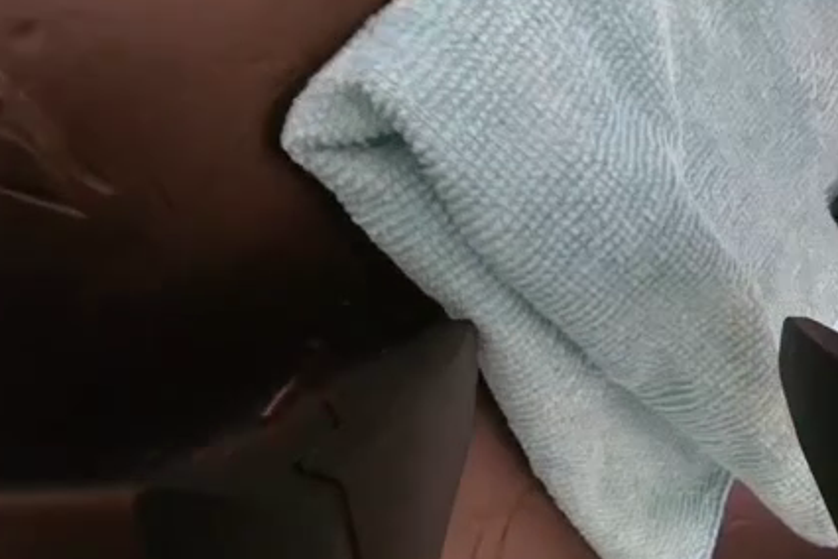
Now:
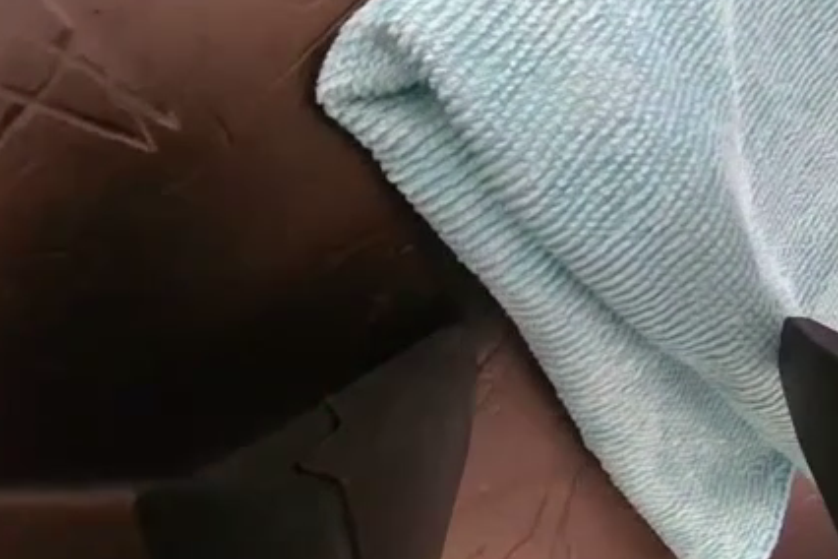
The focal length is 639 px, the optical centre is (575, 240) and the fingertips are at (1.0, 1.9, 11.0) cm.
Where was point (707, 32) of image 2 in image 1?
[651, 80]
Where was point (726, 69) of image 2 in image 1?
[671, 111]
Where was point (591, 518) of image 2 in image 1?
[532, 543]
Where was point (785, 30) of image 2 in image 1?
[727, 74]
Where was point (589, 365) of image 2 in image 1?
[541, 397]
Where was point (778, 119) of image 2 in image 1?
[718, 155]
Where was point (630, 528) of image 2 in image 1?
[572, 550]
